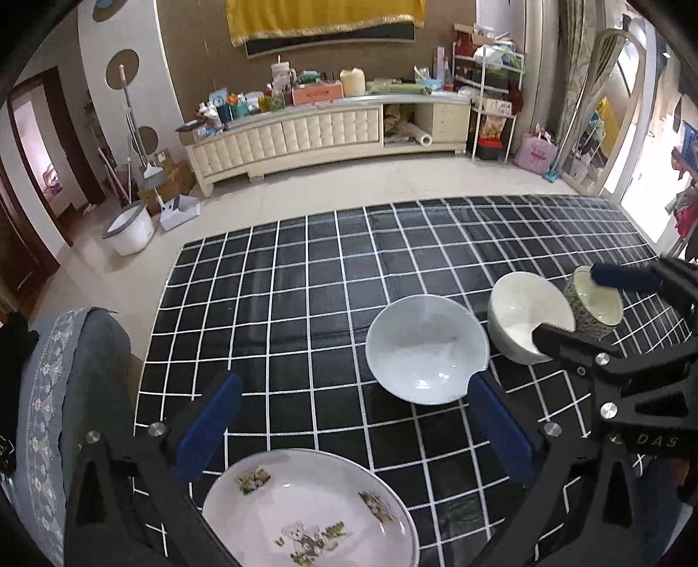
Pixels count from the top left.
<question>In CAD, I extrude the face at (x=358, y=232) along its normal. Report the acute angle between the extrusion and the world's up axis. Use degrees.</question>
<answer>0</answer>
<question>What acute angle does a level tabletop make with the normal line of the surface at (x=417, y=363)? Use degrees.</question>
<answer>73</answer>
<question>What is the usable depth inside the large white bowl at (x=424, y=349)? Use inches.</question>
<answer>1.6</answer>
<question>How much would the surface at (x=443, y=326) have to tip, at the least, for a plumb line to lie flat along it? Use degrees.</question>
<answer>35</answer>
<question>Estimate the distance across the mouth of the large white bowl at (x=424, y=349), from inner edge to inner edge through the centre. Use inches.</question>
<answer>4.0</answer>
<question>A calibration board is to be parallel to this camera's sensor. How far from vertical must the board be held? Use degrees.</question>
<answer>50</answer>
